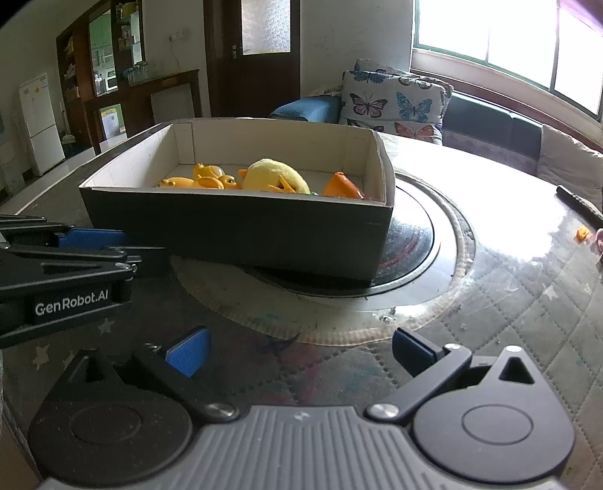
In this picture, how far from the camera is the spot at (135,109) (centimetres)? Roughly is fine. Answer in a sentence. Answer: Along the camera's viewing axis, the spot at (135,109) is 224 cm out.
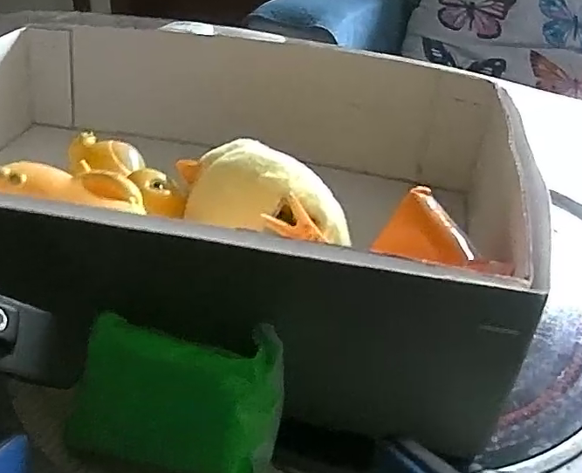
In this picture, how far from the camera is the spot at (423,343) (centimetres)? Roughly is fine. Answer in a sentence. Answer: Along the camera's viewing axis, the spot at (423,343) is 18 cm out.
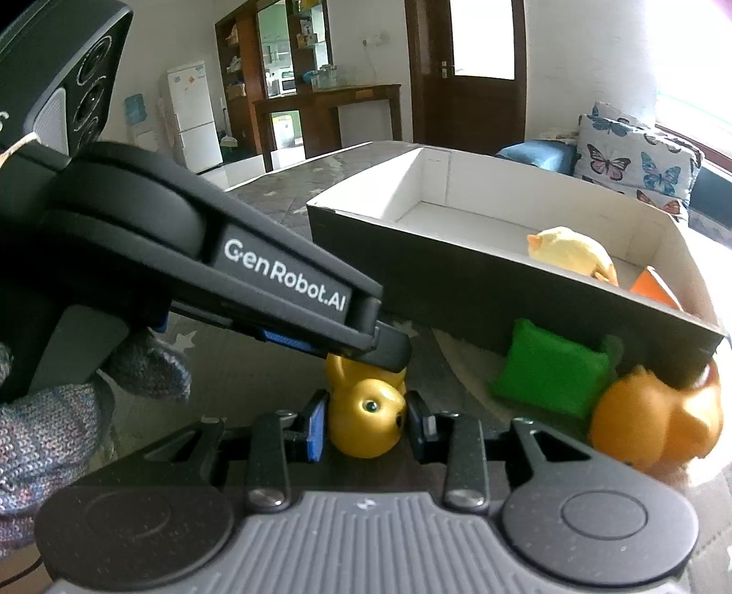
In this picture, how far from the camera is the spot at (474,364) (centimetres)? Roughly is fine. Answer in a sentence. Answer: Along the camera's viewing axis, the spot at (474,364) is 20 cm out.
